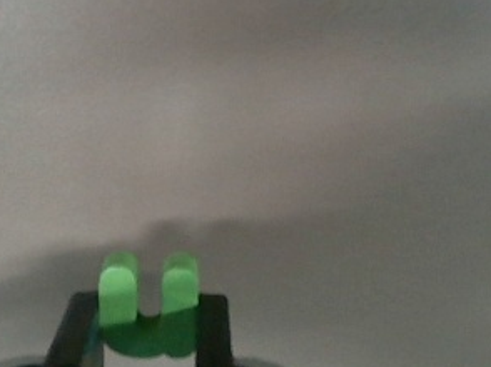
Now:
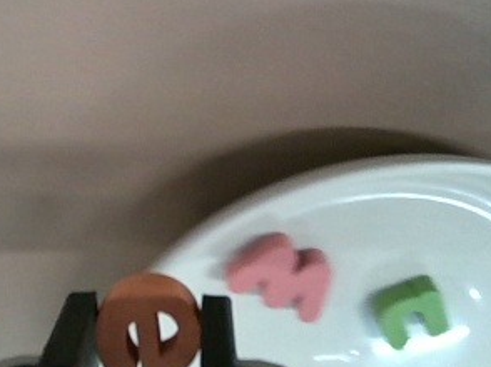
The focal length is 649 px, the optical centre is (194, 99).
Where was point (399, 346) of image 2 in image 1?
out of view
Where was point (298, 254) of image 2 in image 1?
out of view
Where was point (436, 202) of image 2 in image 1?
out of view
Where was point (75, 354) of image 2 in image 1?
on the gripper
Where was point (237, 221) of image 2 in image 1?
out of view
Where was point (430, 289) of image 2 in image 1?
out of view
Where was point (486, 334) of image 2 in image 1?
out of view
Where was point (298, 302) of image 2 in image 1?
out of view
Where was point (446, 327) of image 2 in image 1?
out of view
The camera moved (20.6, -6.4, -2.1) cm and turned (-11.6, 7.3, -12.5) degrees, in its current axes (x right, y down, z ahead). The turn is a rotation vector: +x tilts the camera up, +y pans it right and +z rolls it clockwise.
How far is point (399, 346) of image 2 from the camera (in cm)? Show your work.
Same point in image 1: out of view, so can't triangulate
Estimated depth ≈ 23.2 cm
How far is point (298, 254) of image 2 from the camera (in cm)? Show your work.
Same point in image 1: out of view, so can't triangulate
Estimated depth ≈ 21.4 cm
